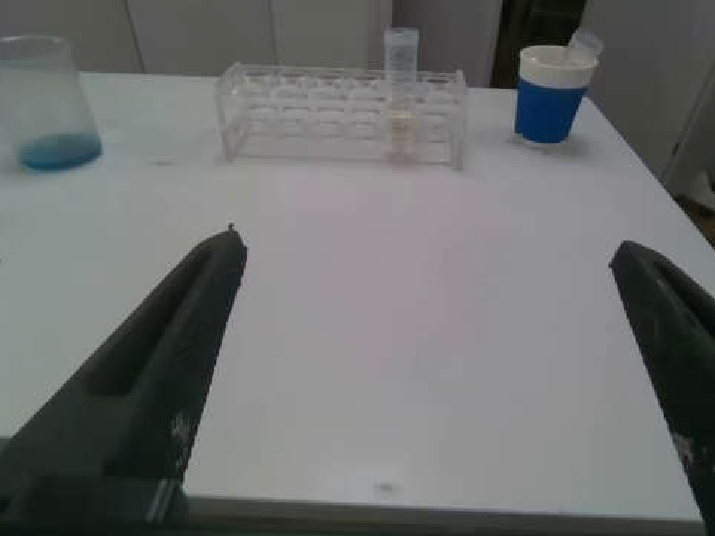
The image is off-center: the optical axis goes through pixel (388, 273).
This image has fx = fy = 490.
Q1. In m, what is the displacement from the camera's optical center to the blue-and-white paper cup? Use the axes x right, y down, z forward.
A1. (0.161, -0.190, 0.475)

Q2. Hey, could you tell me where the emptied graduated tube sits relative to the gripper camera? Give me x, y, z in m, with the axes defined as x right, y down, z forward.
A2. (0.010, -0.211, 0.428)

